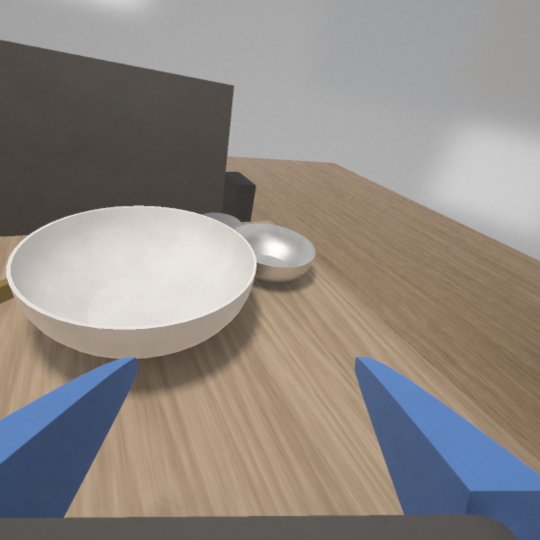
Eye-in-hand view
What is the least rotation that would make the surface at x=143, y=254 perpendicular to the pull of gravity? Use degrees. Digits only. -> 42
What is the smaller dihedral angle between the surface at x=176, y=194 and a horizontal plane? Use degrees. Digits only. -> 90
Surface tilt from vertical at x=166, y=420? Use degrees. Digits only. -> 90
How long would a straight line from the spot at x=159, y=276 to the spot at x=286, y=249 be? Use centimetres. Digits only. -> 21.8
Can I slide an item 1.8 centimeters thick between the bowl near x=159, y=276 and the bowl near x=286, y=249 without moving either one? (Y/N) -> N
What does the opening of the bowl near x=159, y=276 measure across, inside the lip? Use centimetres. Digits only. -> 22.8
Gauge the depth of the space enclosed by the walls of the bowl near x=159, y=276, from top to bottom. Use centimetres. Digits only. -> 7.7
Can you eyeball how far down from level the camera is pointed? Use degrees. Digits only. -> 33
